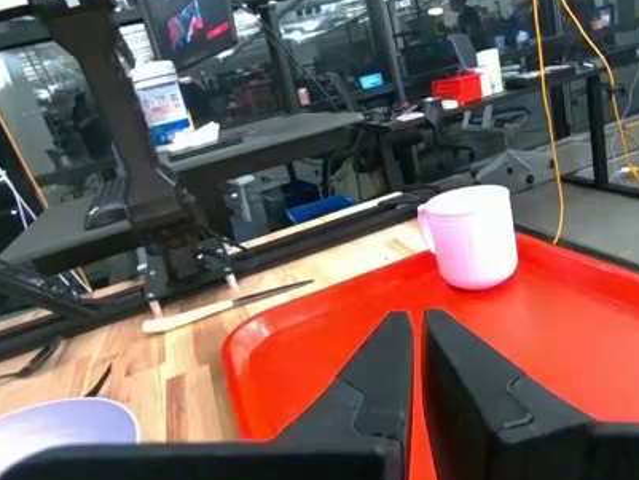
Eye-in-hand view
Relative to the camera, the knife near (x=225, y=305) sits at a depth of sixty-eight centimetres.
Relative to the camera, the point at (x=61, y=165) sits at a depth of three hundred eighty-four centimetres.
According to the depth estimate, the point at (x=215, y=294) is seventy-three centimetres from the camera.
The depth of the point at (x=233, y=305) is sixty-seven centimetres.
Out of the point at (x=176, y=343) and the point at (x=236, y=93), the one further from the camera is the point at (x=236, y=93).
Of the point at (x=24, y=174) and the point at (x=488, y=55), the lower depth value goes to the point at (x=488, y=55).
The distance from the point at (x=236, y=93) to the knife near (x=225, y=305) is three hundred twelve centimetres.
